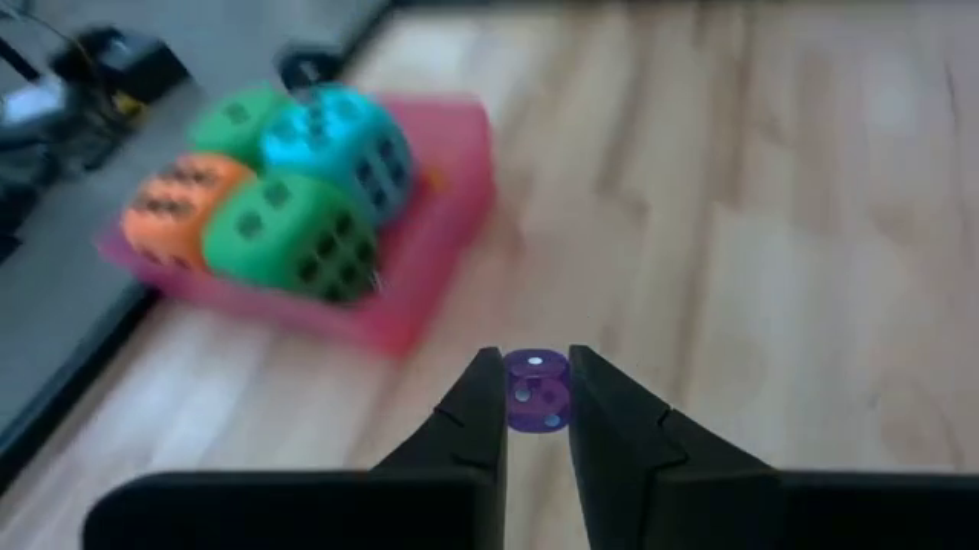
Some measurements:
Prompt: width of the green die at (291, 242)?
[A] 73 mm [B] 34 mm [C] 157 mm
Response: [A] 73 mm

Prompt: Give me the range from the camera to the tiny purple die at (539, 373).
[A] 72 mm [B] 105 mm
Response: [B] 105 mm

